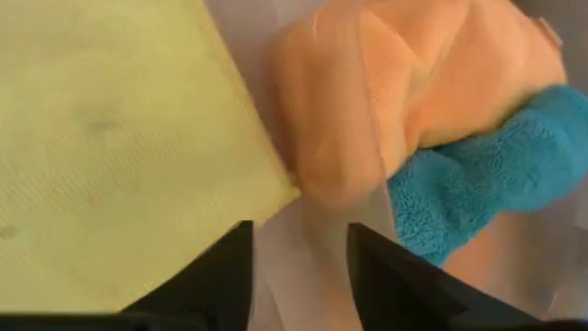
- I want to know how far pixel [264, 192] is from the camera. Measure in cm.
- ~18.1 cm
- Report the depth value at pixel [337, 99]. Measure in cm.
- ~14.3 cm
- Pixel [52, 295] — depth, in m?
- ~0.131 m
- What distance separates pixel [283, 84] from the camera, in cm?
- ~16.3 cm
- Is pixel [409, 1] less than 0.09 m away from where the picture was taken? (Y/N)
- N
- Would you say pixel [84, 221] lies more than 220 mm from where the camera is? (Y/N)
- N
